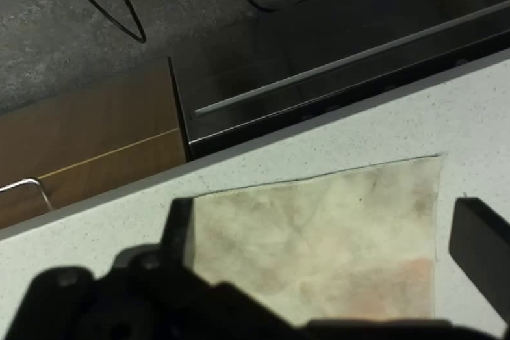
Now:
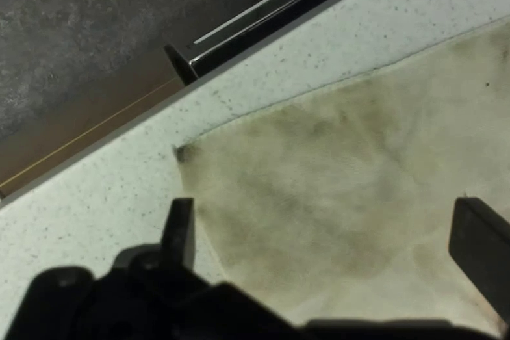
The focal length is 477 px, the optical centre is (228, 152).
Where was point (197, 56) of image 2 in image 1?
[195, 140]
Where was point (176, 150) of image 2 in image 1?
[171, 204]
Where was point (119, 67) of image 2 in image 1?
[127, 66]
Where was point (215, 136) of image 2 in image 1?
[195, 201]
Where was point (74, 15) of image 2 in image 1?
[98, 15]
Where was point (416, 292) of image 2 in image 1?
[297, 309]
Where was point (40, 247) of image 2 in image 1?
[79, 243]
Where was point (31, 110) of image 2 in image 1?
[44, 86]
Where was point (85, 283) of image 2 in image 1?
on the gripper
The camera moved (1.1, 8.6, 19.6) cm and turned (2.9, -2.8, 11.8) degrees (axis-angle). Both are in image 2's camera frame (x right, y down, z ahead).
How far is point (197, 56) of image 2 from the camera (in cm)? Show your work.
In image 1: (195, 140)
Lens distortion: small
Corrected for the turn = (195, 140) rotated by (-2.9, 2.8, -11.8) degrees = (219, 169)
Shift in y = 169 − 56 = 113 px
Pixels from centre = 169 − 152 = 17 px
Depth = (focal length × move down − pixels from centre × move ahead) ÷ shift = (477 × 8.6 − 17 × 19.6) ÷ 113 = (4102.2 − 333.2) ÷ 113 = 3769 ÷ 113 = 33.4 cm
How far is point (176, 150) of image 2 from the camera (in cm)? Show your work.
In image 1: (171, 204)
Lens distortion: small
Corrected for the turn = (171, 204) rotated by (-2.9, 2.8, -11.8) degrees = (208, 236)
Shift in y = 236 − 150 = 86 px
Pixels from centre = 236 − 152 = 84 px
Depth = (focal length × move down − pixels from centre × move ahead) ÷ shift = (477 × 8.6 − 84 × 19.6) ÷ 86 = (4102.2 − 1646.4) ÷ 86 = 2455.8 ÷ 86 = 28.6 cm
